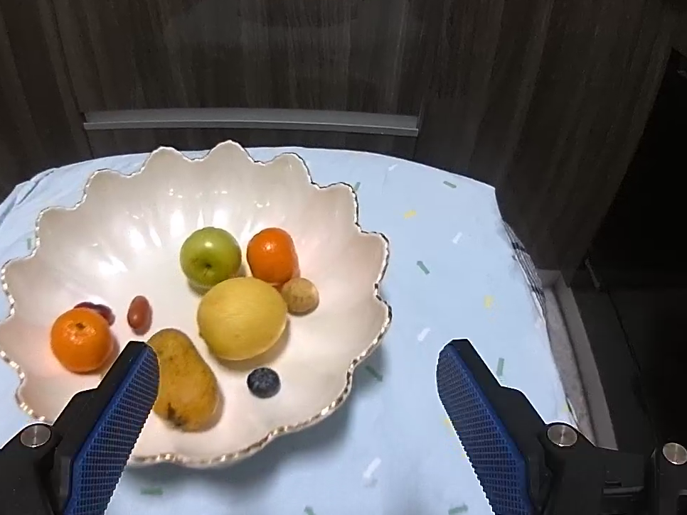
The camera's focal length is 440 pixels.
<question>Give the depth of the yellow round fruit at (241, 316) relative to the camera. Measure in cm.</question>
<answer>27.4 cm</answer>
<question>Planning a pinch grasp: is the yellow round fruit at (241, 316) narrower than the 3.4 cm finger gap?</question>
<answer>no</answer>
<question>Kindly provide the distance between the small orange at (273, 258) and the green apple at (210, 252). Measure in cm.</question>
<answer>4.8 cm</answer>
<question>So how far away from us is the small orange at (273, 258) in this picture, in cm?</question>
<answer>32.8 cm</answer>
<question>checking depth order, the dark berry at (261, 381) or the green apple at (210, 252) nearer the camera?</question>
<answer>the dark berry</answer>
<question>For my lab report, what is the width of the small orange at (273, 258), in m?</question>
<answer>0.038 m</answer>
